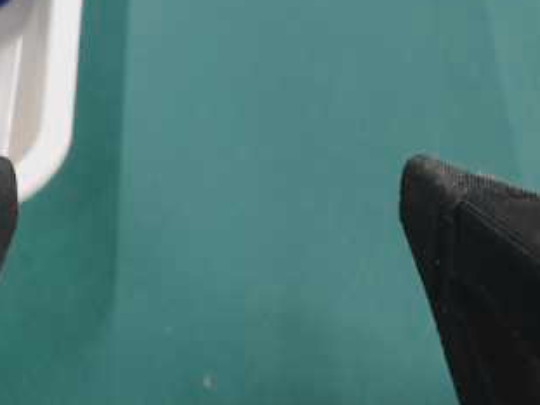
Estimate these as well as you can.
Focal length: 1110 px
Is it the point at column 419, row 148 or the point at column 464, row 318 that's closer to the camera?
The point at column 464, row 318 is closer to the camera.
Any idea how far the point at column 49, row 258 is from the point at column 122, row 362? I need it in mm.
Just about 44 millimeters.
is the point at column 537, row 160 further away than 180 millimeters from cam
yes
